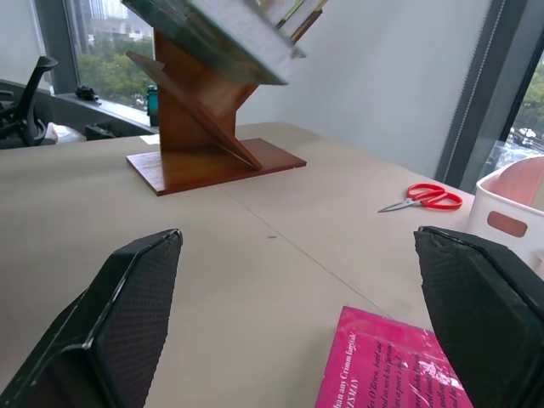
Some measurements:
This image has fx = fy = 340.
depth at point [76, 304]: 2.5 inches.
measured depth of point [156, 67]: 19.1 inches.
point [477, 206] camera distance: 15.1 inches.
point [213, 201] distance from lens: 18.9 inches.
